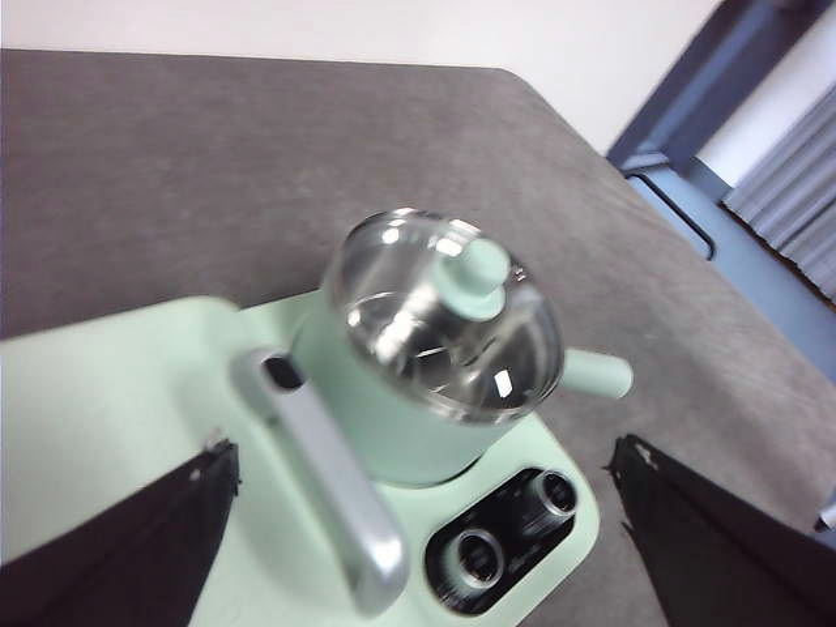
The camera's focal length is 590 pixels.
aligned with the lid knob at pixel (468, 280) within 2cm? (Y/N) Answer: N.
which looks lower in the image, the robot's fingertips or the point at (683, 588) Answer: The point at (683, 588).
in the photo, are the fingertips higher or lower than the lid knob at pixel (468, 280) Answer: Lower.
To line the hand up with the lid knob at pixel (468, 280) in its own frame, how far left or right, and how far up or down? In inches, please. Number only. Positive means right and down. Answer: [0.9, 1.1]
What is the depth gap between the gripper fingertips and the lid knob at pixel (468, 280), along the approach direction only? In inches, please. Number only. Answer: 8.4
